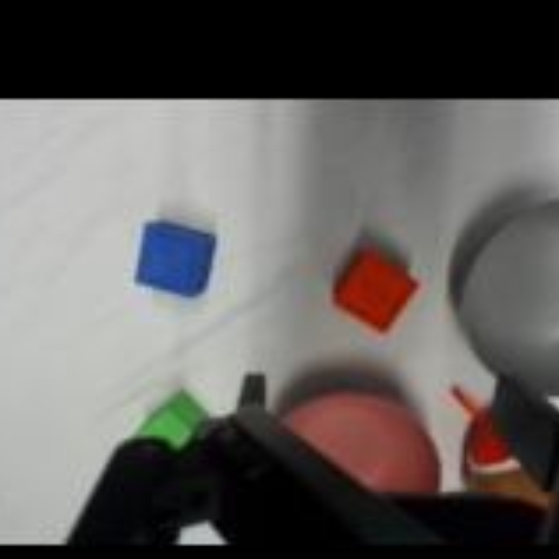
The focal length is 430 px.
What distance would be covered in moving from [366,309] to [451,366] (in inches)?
5.11

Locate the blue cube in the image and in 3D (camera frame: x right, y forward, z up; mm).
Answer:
[175,260], at (-94, 394, 17)

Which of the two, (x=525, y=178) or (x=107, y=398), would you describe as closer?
(x=525, y=178)

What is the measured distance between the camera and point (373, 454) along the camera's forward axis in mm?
446

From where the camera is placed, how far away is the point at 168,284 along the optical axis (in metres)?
0.396

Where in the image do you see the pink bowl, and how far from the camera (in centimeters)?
(362, 440), 44.7 centimeters

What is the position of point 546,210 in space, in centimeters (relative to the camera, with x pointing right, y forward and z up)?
(24.4, 39.1, 6.3)

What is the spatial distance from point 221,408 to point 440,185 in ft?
1.054

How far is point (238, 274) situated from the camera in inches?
17.34

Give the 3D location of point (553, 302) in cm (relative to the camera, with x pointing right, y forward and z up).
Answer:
(27.4, 41.7, -2.3)

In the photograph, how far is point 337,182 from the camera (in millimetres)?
423

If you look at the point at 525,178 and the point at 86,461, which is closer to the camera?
the point at 525,178

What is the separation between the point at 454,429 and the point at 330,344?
166 millimetres

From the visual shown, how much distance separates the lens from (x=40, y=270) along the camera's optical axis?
0.454 m

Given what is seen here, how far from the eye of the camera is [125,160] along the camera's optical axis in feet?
1.425

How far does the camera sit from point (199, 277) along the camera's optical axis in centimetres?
39.9

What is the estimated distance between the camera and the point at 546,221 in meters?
0.405

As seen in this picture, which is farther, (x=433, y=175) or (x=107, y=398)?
(x=107, y=398)

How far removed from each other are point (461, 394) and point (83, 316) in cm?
40.5
